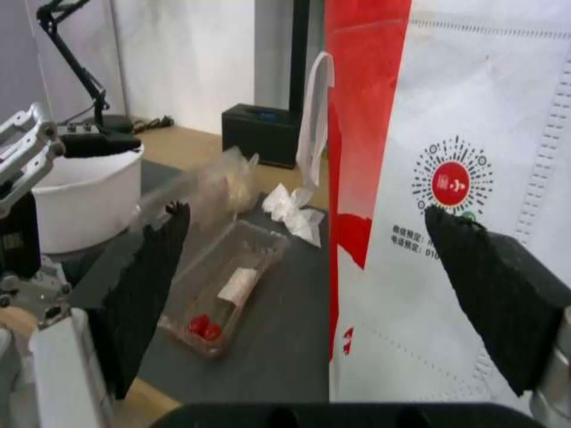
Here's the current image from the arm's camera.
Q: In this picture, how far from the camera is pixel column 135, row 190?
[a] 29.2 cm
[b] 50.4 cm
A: b
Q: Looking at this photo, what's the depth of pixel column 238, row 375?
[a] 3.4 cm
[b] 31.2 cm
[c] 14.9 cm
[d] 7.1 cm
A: b
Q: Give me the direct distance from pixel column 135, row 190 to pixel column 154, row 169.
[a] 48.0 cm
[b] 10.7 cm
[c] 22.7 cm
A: c
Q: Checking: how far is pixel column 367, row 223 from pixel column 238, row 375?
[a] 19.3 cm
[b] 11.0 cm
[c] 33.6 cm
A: a
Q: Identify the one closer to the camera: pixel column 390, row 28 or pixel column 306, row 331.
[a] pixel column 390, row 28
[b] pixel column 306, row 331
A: a
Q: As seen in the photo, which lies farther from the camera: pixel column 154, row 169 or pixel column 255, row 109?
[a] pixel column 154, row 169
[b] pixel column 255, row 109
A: b
